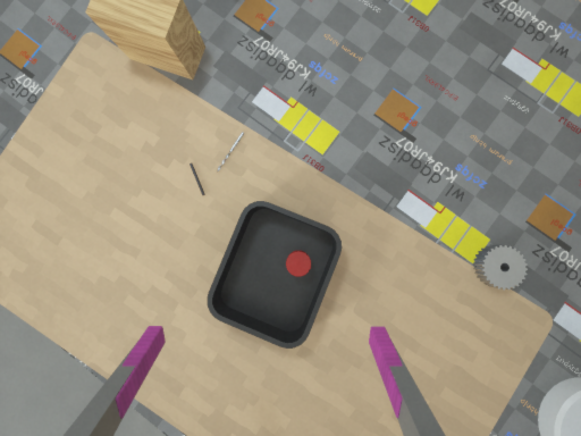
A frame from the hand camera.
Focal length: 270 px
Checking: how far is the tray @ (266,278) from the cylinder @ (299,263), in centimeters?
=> 4.4 cm
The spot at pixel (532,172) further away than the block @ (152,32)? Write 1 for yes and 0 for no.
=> 1
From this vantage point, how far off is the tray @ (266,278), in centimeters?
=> 28.8 cm
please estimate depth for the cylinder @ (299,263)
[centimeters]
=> 26.8 cm
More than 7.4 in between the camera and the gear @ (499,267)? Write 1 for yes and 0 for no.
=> 1
